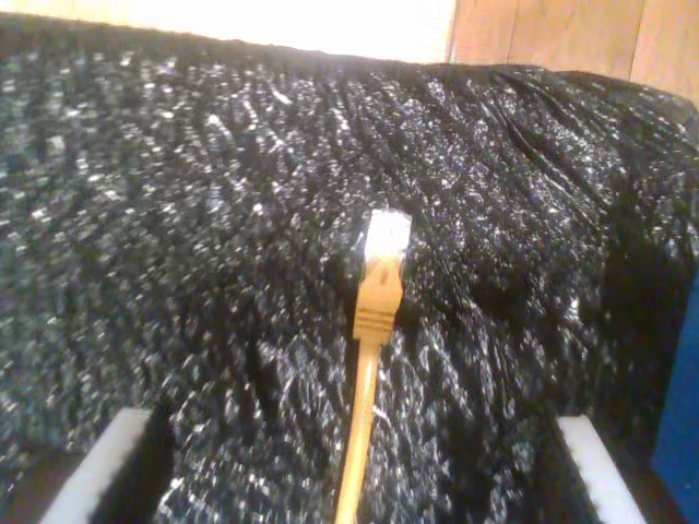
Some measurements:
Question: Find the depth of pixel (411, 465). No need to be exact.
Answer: 21 cm

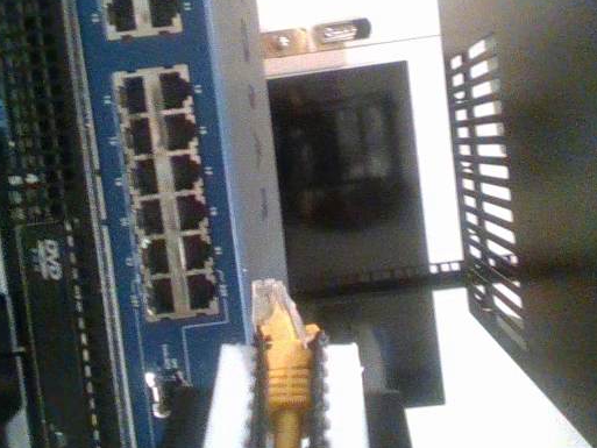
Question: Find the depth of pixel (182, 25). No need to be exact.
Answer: 24 cm

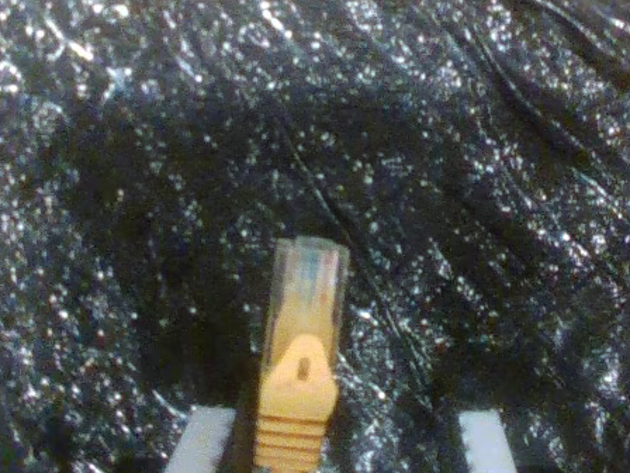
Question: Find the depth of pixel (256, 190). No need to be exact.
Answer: 14 cm

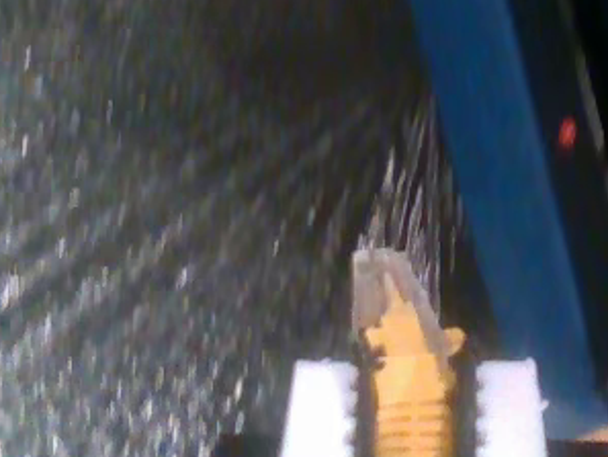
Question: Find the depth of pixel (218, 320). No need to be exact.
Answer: 48 cm

